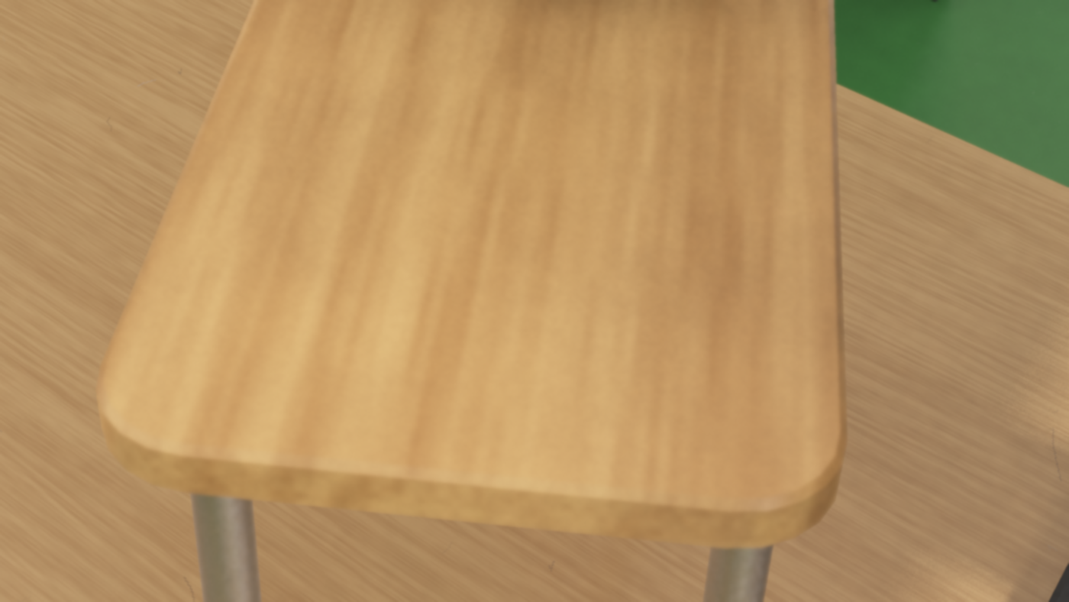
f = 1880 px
The camera sees the spot at pixel (595,99) at a depth of 267 millimeters.
The camera sees the spot at pixel (488,572) at a depth of 483 millimeters.
In the comparison between the spot at pixel (855,111) and the spot at pixel (867,77), the closer to the camera is the spot at pixel (855,111).
Along the camera's viewing axis, the spot at pixel (786,347) is 228 millimeters out.
Between the spot at pixel (475,296) and the spot at pixel (147,231), the one more in the foreground is the spot at pixel (475,296).
